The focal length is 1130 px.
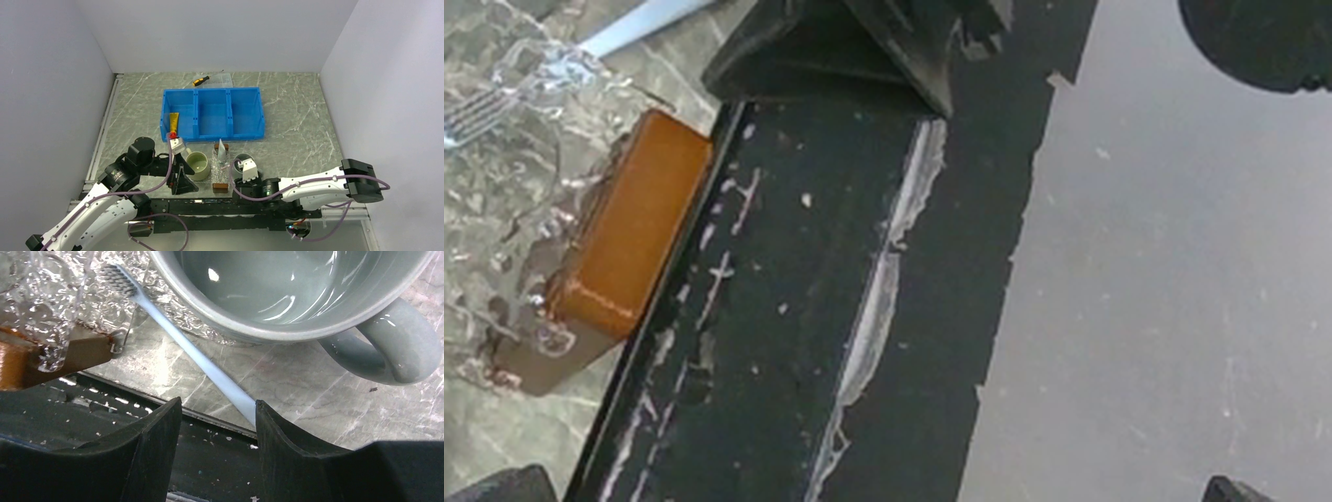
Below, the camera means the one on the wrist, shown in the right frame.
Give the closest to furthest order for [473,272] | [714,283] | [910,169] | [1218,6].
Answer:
[1218,6] < [473,272] < [714,283] < [910,169]

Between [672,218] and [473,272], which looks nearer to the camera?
[672,218]

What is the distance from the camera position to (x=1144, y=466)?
17.31 inches

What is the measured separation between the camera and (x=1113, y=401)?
1.446ft

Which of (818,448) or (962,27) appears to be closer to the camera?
(962,27)

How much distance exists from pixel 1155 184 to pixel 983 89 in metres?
0.094

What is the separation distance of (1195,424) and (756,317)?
199mm

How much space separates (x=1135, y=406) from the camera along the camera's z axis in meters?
0.446

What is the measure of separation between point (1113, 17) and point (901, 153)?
0.145 meters

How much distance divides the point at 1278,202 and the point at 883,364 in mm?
247

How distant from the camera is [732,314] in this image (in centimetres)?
36.8

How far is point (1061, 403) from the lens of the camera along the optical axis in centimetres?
42.6

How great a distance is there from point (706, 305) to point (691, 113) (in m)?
0.066

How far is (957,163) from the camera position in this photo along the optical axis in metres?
0.433

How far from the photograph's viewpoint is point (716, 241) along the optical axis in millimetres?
373

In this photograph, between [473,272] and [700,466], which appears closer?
[473,272]

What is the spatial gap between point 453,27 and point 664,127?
0.059 m

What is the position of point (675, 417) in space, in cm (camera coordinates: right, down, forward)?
(-6.5, 5.1, 34.6)

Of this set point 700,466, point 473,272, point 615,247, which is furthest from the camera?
point 700,466

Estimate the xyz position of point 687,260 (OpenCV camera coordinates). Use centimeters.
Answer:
(-6.4, 0.4, 36.7)

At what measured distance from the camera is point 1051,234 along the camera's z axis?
17.67 inches

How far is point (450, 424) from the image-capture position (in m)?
0.311

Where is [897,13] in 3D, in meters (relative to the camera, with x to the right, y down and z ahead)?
(0.003, -0.058, 0.290)
